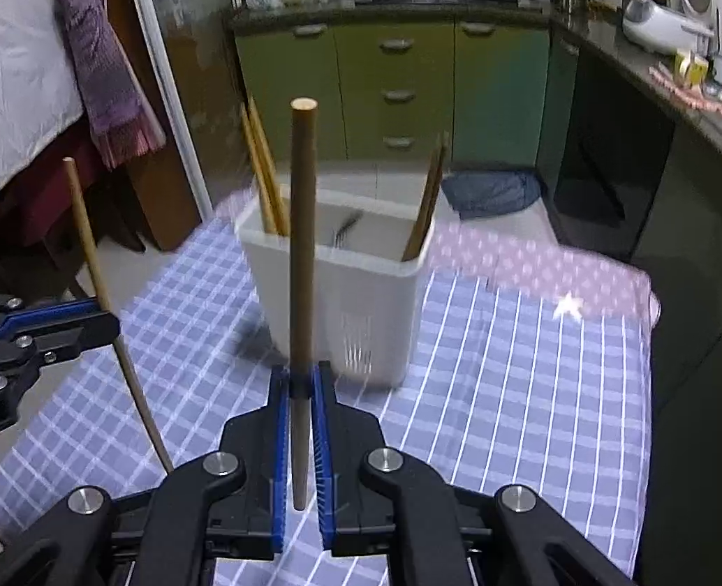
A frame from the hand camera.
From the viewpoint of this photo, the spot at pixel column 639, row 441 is 0.329 meters away.
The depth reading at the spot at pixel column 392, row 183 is 1.905 meters.
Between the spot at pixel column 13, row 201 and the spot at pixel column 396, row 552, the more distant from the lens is the spot at pixel column 13, row 201.
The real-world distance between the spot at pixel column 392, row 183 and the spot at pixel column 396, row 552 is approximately 1.924 meters.
